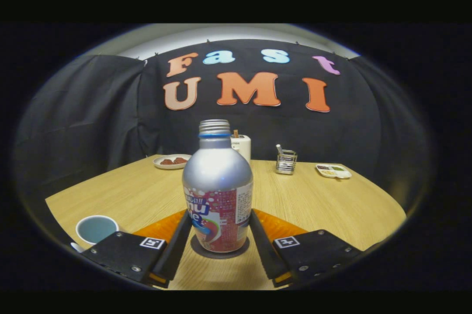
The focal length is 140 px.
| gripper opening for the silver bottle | 6.1 centimetres. |
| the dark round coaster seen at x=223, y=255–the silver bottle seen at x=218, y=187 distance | 15.0 centimetres. |
